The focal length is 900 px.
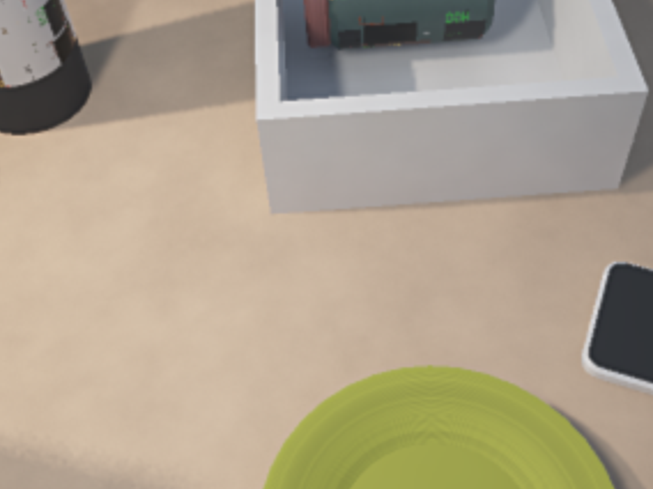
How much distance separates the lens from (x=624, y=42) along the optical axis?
480 mm

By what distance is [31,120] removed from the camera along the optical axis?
0.558 metres

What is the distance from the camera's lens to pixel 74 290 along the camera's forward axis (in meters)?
0.490

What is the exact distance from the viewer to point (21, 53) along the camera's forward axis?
1.709ft

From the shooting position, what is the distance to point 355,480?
0.410m

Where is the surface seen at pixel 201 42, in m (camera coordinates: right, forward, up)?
(-0.086, 0.614, 0.139)

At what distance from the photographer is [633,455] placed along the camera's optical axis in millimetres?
416

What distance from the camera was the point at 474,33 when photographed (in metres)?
0.569

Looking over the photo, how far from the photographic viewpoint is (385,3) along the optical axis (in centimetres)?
54.9

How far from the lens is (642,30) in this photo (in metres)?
0.599
